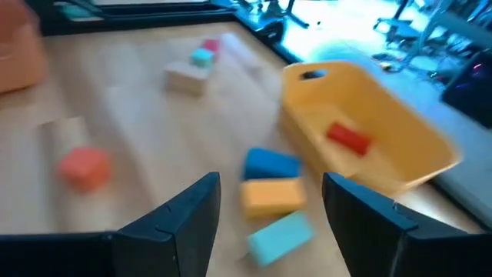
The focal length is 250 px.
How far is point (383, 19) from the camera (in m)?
3.378
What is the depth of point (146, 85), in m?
0.380
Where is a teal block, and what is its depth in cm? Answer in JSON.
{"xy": [280, 235], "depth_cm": 23.9}
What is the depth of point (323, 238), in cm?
26.2
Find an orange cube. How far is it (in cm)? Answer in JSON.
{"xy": [84, 167], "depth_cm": 23.4}
